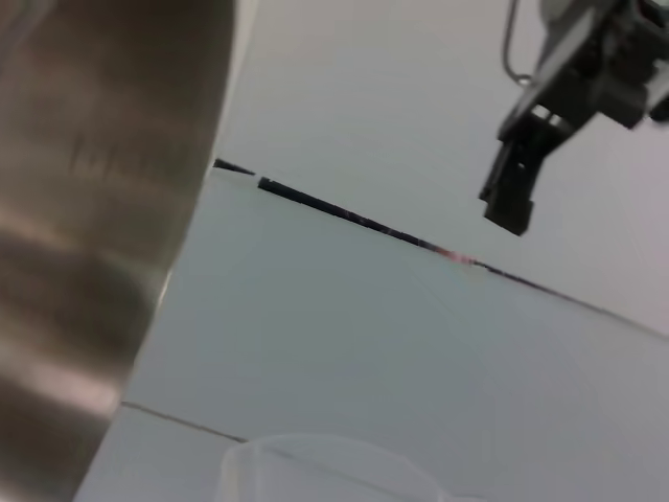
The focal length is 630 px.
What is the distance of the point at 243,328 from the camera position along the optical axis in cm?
66.0

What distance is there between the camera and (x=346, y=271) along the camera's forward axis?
800 millimetres

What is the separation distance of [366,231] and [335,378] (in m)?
0.296

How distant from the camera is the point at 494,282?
0.896 meters

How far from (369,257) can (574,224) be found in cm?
27.9

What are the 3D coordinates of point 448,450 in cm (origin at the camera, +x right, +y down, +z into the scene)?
(10.4, 19.2, 61.9)

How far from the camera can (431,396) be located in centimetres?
67.0

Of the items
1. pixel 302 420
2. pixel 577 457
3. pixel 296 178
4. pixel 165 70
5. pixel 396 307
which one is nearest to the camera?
pixel 165 70

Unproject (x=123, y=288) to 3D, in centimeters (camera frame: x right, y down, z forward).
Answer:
(-9.7, 1.6, 28.3)

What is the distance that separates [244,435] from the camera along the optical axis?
558 millimetres

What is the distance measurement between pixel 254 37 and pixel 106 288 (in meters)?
0.572

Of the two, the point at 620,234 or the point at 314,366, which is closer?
the point at 314,366

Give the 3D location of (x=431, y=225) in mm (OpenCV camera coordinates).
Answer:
(126, -38, 888)

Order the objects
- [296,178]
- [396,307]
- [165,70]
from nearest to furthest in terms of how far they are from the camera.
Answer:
[165,70] → [396,307] → [296,178]

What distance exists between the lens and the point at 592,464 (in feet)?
2.190

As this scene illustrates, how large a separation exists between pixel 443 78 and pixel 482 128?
8.1cm

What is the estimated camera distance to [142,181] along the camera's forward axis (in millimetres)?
272

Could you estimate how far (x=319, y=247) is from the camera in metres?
0.823

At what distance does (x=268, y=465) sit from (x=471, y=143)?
0.480 m

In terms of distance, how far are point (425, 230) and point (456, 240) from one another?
4.5cm

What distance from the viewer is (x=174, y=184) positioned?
27.8cm

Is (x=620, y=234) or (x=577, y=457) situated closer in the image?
(x=577, y=457)
